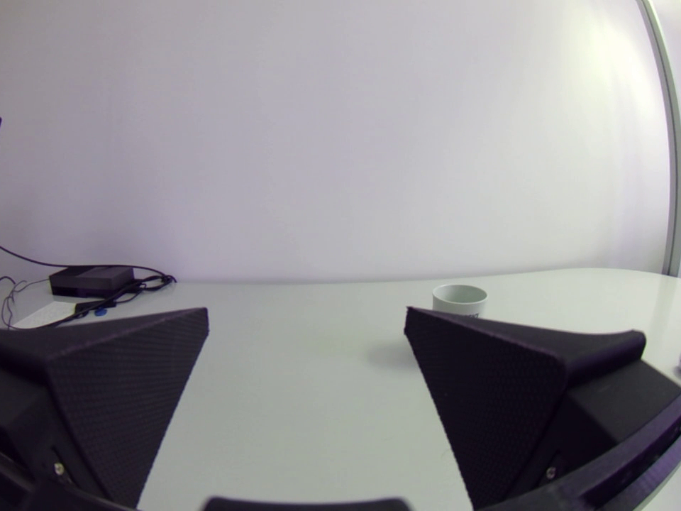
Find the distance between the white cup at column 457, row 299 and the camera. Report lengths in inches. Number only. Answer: 17.1
